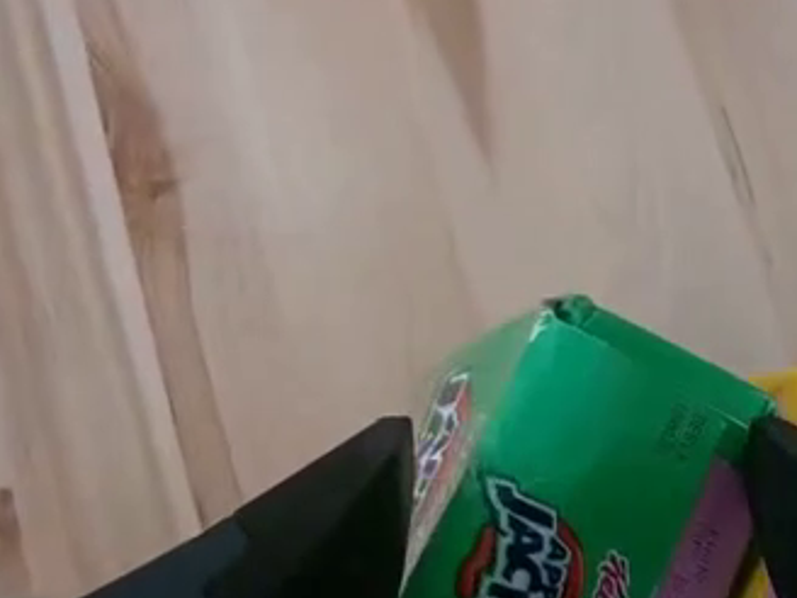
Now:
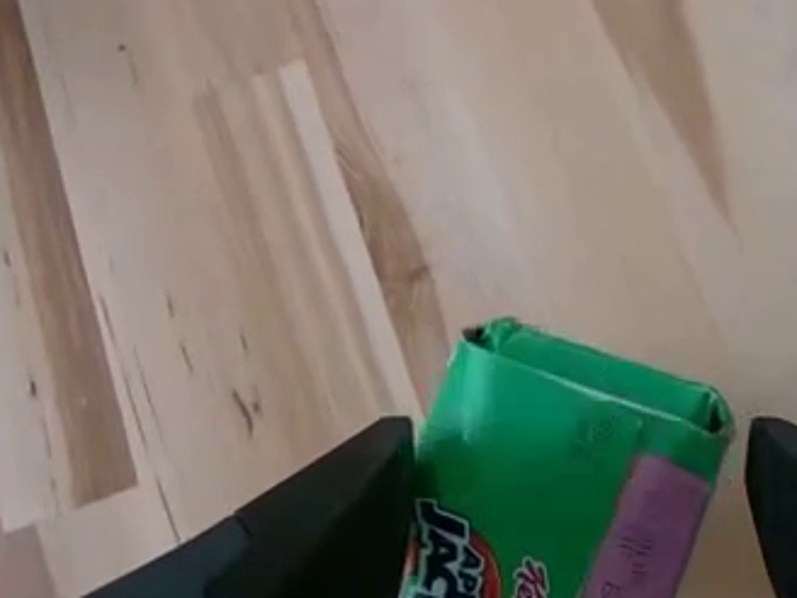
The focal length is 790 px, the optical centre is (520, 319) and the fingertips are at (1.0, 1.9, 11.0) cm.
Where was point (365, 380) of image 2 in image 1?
[93, 295]
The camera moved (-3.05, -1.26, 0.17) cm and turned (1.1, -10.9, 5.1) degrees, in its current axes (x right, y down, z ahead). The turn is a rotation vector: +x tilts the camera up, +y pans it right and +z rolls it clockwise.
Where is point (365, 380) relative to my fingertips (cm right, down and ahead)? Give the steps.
In image 1: (93, 295)
Lens distortion: small
Without the rotation = (93, 295) rotated by (-1.1, 10.9, -5.1) degrees = (271, 340)
Shift in x = 271 − 365 = -94 px
Pixels from centre = 271 − 520 = -249 px
Depth = (focal length × move right − pixels from centre × move ahead) ÷ shift = (790 × (-3.05) − (-249) × 0.17) ÷ (-94) = (-2409.5 − (-42.33)) ÷ (-94) = -2367.17 ÷ (-94) = 25.2 cm
Right of the camera = (x − centre x) × depth ÷ focal length = (365 − 520) × 25.2 ÷ 790 = -4.9 cm
Down from the camera = (y − centre y) × depth ÷ focal length = (380 − 319) × 25.2 ÷ 790 = 1.9 cm
From the fingertips = (right, down, depth) − fingertips = (-4.9, 1.9, 25.2) − (1.0, 1.9, 11.0) = (-5.9, 0.0, 14.2) cm
Is that point where the fingertips would close? no
